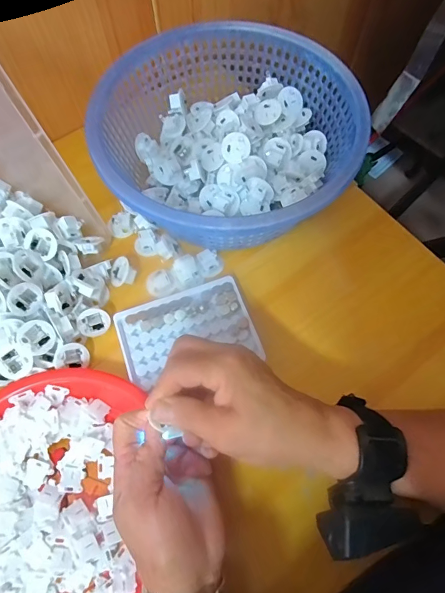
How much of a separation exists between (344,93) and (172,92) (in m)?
0.205

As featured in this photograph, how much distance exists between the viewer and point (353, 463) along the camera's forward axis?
0.859ft

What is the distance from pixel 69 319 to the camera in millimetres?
381

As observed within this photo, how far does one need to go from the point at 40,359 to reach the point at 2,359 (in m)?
0.032

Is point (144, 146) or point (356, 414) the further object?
point (144, 146)

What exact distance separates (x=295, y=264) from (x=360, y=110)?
169 millimetres

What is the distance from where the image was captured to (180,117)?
478 mm

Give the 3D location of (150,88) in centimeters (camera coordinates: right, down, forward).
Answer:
(-8.6, -24.6, 45.5)

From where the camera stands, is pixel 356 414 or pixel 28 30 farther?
pixel 28 30

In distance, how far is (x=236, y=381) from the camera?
261mm

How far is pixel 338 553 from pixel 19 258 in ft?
1.192

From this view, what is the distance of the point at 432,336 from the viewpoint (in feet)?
1.322

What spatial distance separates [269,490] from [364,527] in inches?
4.00

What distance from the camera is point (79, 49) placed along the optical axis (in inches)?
17.55

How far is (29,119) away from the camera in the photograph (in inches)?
12.02

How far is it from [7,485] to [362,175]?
3.373 feet

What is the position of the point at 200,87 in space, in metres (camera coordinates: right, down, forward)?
(-0.027, -0.264, 0.485)

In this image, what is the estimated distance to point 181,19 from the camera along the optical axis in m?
0.497

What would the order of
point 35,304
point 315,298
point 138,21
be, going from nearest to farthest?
point 35,304 → point 315,298 → point 138,21

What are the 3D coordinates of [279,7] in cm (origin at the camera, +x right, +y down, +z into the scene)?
(8.6, -43.6, 58.0)

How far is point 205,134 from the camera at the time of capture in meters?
0.469

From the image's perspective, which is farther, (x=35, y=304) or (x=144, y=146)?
(x=144, y=146)

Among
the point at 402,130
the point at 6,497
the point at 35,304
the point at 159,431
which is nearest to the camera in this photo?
the point at 159,431
